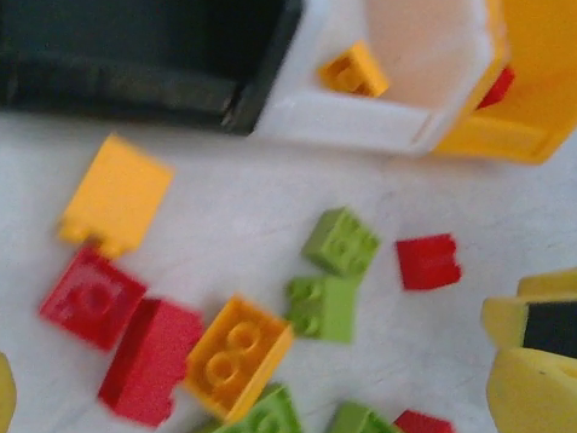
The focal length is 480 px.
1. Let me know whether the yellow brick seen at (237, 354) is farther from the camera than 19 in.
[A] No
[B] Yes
[A]
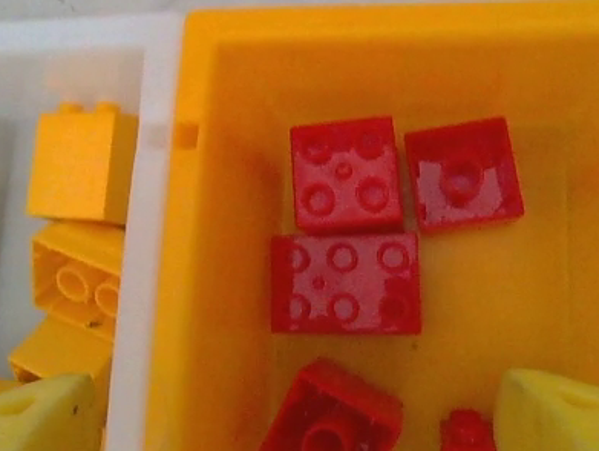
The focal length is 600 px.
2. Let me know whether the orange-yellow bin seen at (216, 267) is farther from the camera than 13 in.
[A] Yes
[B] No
[B]
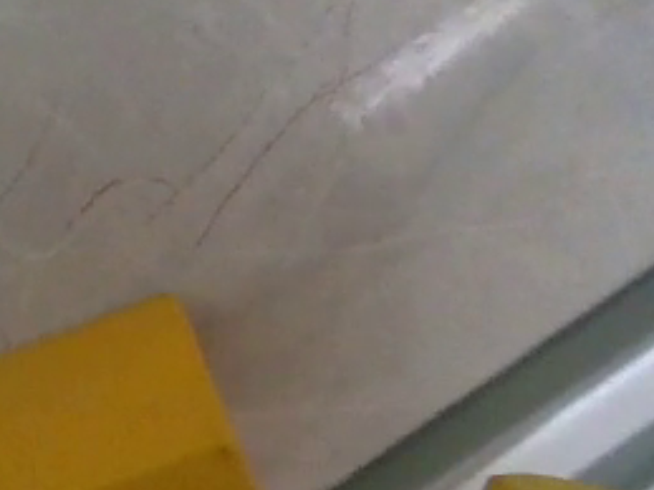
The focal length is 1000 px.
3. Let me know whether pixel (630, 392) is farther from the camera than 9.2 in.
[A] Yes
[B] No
[B]
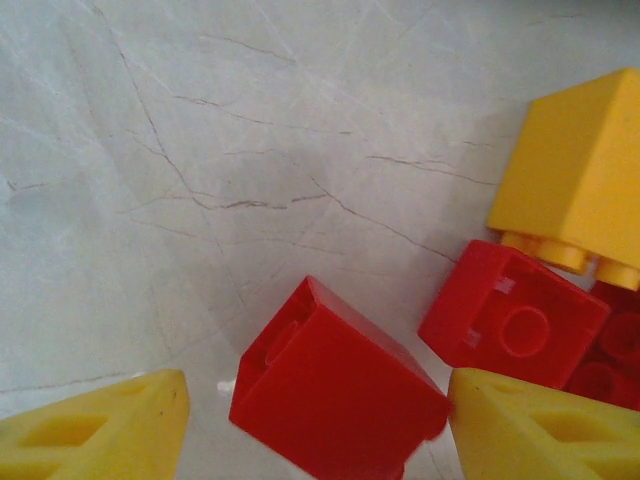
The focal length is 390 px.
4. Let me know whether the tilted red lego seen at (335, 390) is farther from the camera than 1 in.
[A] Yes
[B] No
[A]
